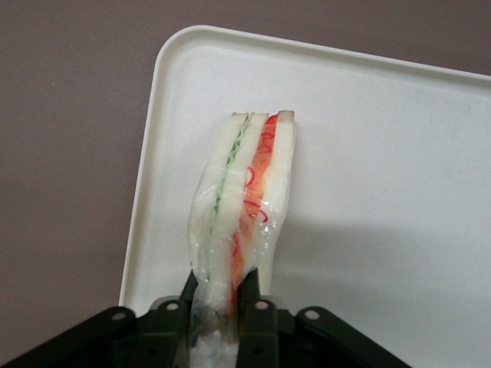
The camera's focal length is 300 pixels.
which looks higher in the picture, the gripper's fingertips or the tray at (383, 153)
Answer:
The tray at (383, 153).
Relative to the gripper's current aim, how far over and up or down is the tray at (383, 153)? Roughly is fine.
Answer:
115 millimeters right, 67 millimeters up.
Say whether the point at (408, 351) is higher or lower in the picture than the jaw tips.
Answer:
Lower.
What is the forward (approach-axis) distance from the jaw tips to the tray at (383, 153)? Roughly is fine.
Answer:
71 millimeters.
